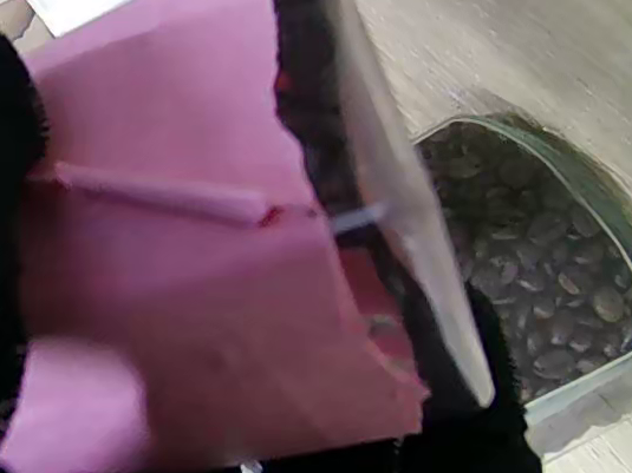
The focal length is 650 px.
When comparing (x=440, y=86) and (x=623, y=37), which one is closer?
(x=623, y=37)

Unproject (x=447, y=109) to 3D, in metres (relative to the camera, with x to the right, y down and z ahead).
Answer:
(0.049, -0.051, 0.278)

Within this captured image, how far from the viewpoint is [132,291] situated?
0.08 meters

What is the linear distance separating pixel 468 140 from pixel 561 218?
0.123 ft

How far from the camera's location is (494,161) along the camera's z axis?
0.720 feet

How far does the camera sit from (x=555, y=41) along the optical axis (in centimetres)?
20.1

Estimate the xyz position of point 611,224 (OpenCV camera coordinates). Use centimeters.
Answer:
(8.0, -0.4, 21.0)

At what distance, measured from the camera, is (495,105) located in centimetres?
24.6

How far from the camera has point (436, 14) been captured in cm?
24.6

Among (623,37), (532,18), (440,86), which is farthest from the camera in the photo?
(440,86)

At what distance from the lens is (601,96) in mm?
197

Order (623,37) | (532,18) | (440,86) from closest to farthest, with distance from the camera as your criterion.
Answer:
1. (623,37)
2. (532,18)
3. (440,86)

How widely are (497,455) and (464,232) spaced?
10.0cm

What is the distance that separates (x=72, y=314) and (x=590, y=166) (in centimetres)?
18.0

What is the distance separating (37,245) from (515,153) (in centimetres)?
17.1

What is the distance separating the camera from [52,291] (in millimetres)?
78

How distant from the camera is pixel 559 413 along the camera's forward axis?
0.21 m

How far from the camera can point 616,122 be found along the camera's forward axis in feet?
0.65

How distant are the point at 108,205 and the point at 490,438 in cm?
7.4

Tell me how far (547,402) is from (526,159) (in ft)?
0.23

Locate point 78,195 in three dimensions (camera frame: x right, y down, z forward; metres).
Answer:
(-0.031, -0.005, 0.080)
